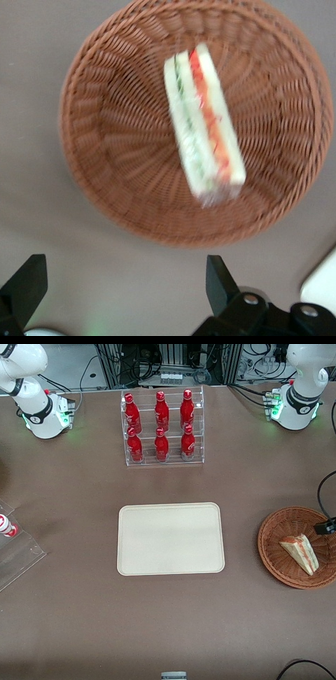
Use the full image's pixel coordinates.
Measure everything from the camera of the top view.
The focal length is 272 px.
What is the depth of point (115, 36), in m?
0.272
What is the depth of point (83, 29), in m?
0.317
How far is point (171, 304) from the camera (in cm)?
49.0
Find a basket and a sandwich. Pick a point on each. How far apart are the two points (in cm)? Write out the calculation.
Basket: at (112, 140), depth ≈ 35.6 cm
Sandwich: at (204, 127), depth ≈ 24.8 cm
Difference in the image plane ≈ 9.9 cm
Depth difference = 35.6 - 24.8 = 10.8 cm
Total distance = √(difference in the image plane² + depth difference²) = √(9.9² + 10.8²) = 14.7 cm
